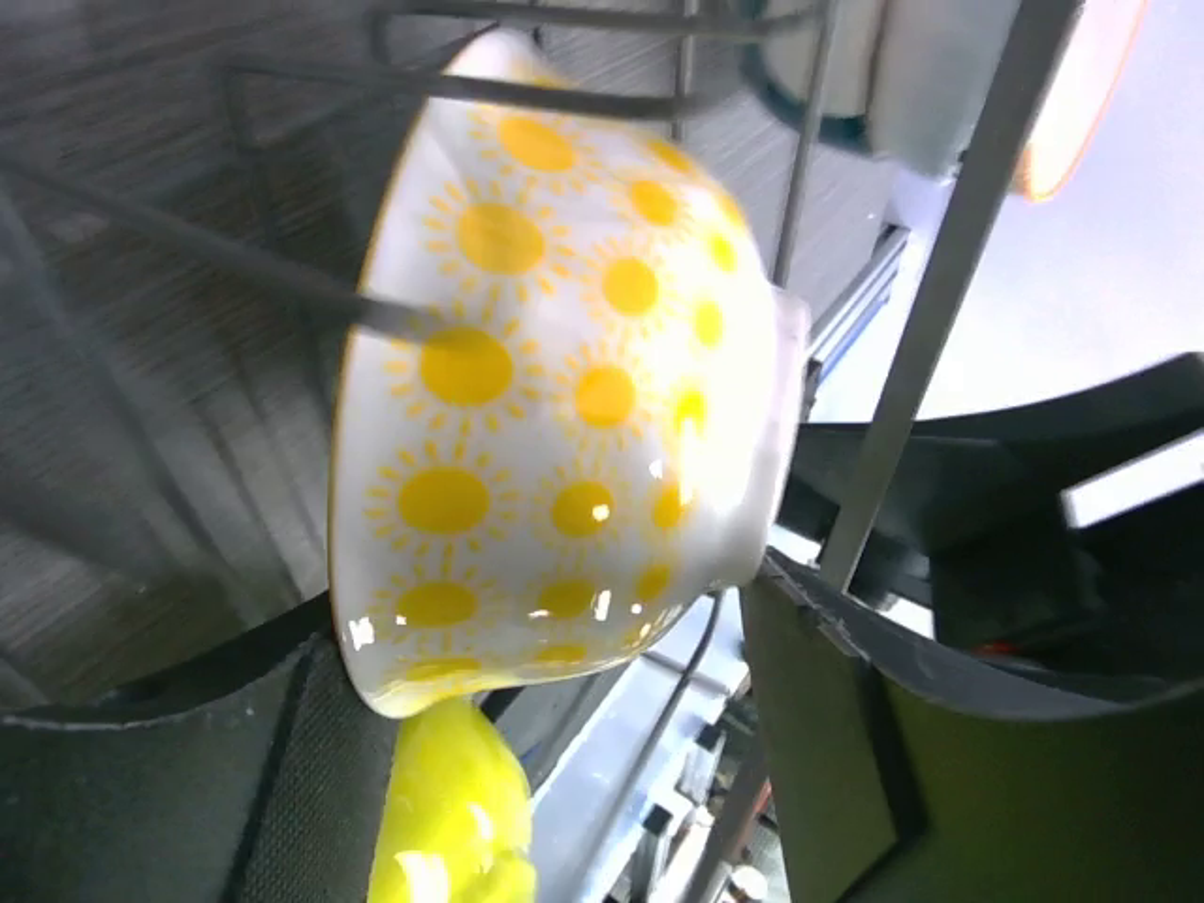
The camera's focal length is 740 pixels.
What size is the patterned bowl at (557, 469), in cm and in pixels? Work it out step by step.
Actual size ≈ 8.2 cm
Opposite edges: (530, 681), (606, 122)
Apparent size = sqrt((606 - 530)^2 + (681 - 122)^2) = 564 px
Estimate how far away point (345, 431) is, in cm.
8.4
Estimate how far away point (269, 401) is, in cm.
15.9
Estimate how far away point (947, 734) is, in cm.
6.4
